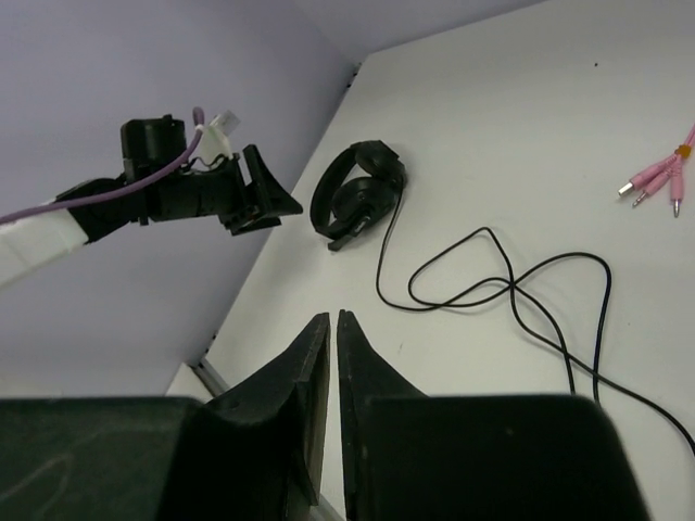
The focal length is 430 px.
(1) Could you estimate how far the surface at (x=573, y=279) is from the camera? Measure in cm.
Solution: ~38.6cm
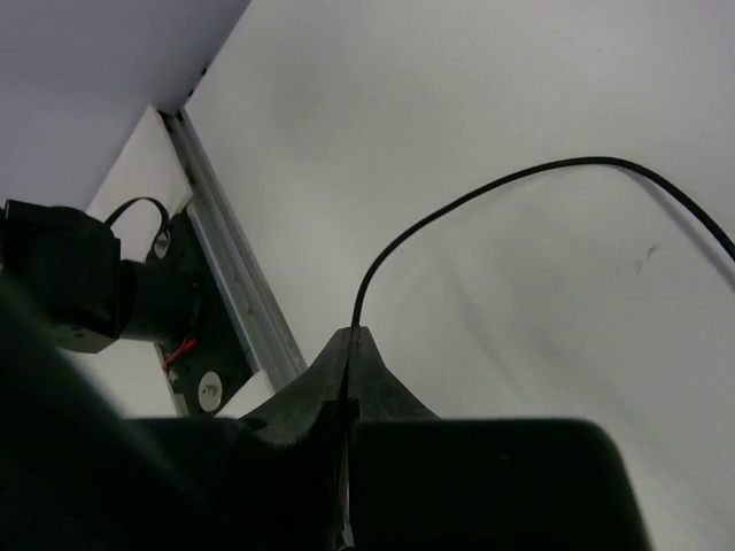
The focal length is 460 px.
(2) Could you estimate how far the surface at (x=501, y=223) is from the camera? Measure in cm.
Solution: ~23.4cm
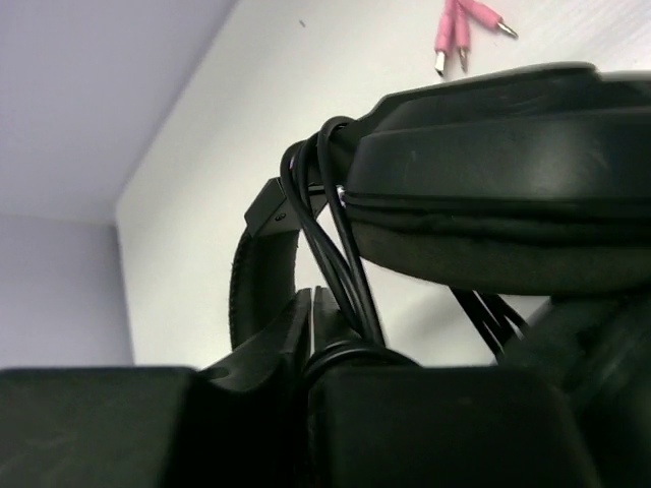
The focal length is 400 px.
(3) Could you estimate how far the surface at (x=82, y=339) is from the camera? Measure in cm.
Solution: ~65.6cm
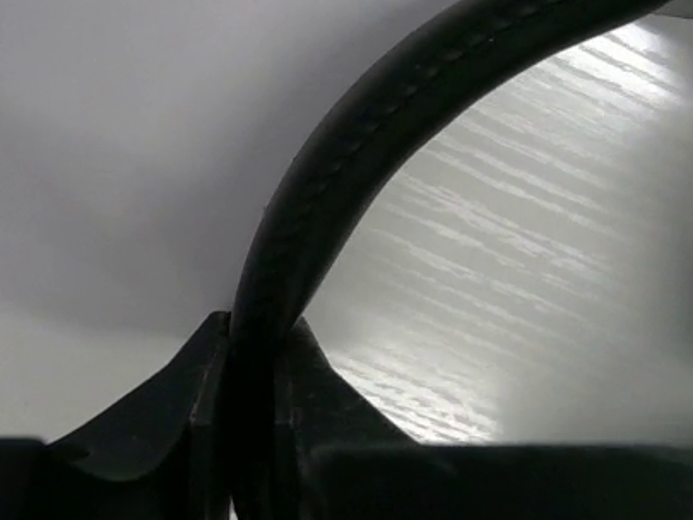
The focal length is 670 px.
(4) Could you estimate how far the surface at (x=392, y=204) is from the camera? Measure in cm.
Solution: ~14.4cm
